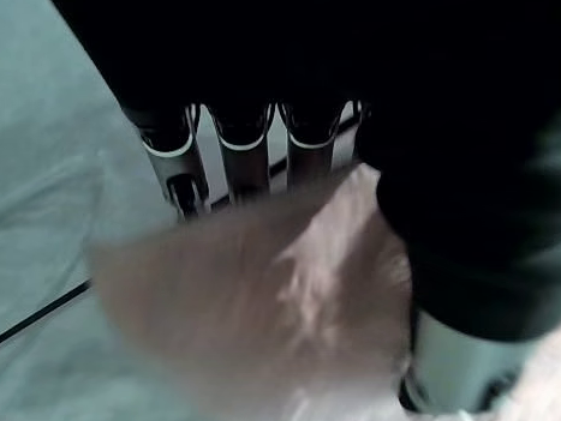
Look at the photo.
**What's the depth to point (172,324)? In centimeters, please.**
Depth: 17.3 cm.

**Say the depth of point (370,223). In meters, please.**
The depth is 0.151 m.

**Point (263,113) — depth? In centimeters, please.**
Roughly 11.0 cm.

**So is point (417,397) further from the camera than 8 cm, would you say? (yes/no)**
yes

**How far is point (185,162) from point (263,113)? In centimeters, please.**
3.0 cm

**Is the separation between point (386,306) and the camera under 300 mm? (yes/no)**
yes

